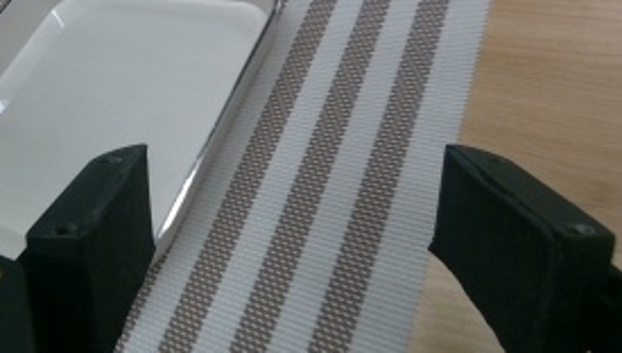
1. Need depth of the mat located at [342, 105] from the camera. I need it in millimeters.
184 mm
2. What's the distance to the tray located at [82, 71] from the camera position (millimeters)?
222 mm
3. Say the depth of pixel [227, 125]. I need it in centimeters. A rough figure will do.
18 cm
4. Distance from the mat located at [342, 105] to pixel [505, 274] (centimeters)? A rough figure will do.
11 cm
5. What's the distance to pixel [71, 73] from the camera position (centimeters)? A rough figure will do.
22 cm
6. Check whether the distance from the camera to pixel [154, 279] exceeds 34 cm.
No
